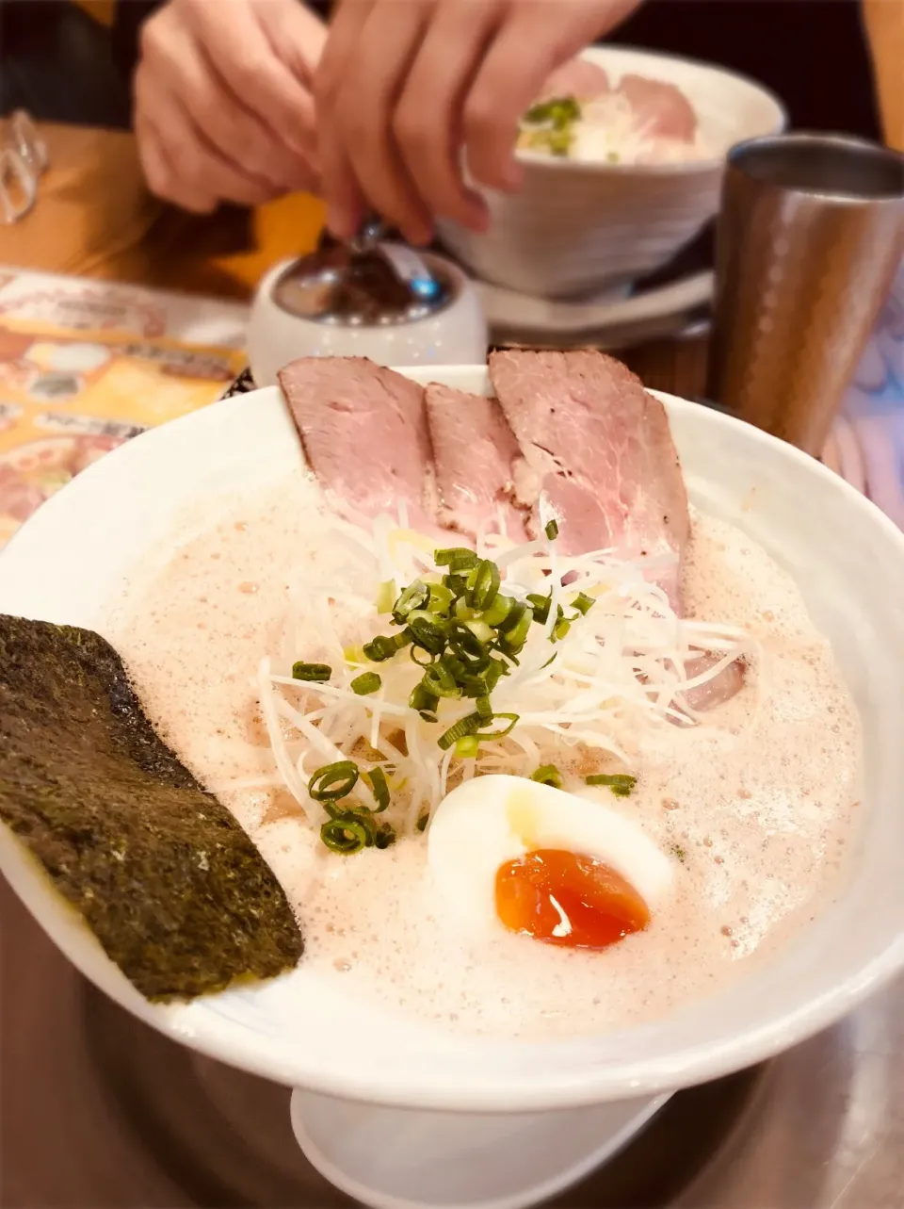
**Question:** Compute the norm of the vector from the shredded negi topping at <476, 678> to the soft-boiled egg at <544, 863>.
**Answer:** 1.7 inches

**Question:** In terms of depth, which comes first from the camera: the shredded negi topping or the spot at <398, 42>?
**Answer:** The shredded negi topping

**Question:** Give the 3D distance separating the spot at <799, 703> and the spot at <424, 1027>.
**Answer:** 5.0 inches

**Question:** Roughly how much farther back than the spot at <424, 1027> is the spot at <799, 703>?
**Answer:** 2.8 inches

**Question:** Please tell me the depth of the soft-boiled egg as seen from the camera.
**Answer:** 11.4 inches

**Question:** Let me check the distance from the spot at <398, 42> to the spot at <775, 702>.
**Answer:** 10.1 inches

